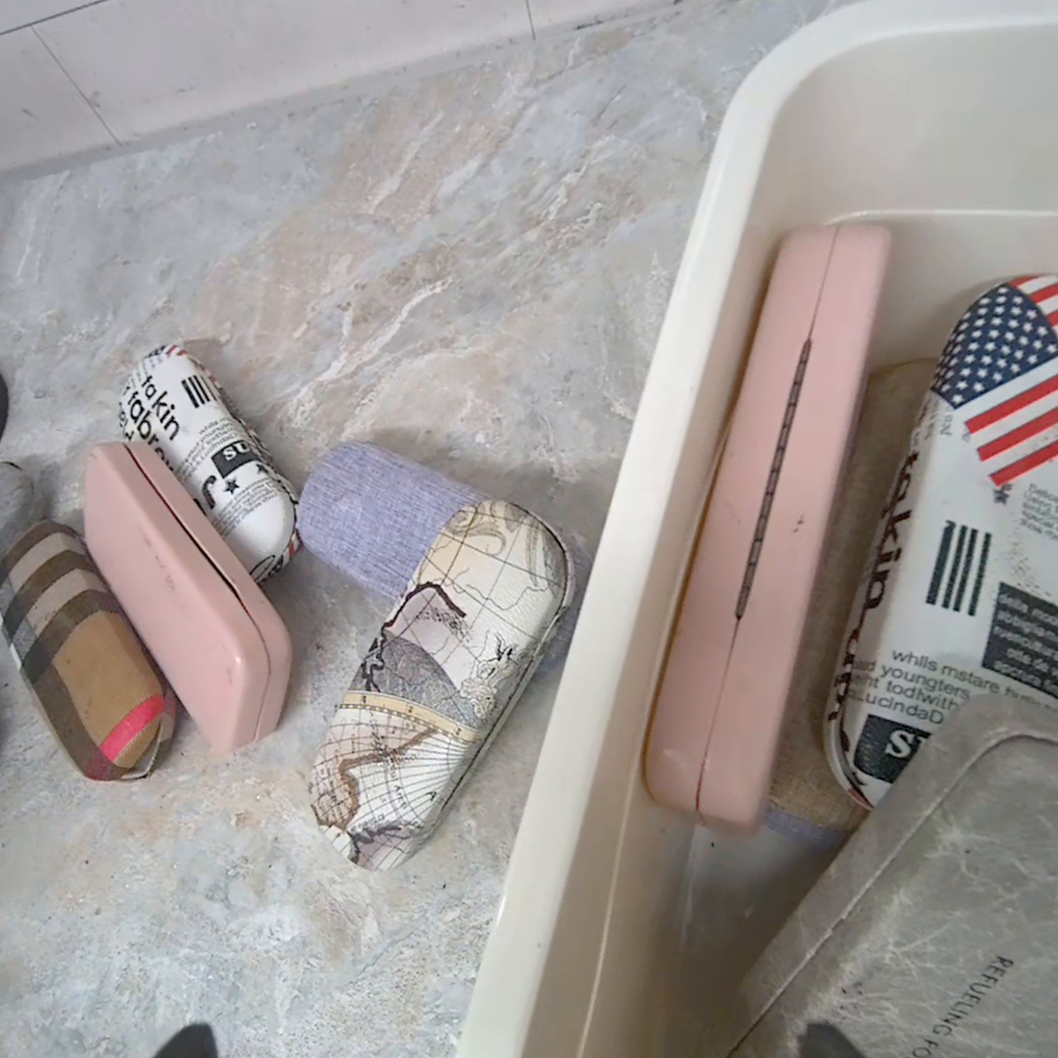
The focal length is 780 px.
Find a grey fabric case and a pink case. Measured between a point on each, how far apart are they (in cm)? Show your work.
Grey fabric case: pixel (1055, 860), depth ~ 17.6 cm
Pink case: pixel (740, 625), depth ~ 19.4 cm
Gap across the image ~ 8.2 cm
Depth gap = 19.4 - 17.6 = 1.8 cm
Straight-line distance = sqrt(gap across the image**2 + depth gap**2) = sqrt(8.2**2 + 1.8**2) = 8.4 cm
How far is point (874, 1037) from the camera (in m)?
0.211
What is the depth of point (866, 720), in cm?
21.6
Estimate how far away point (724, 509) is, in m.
0.204
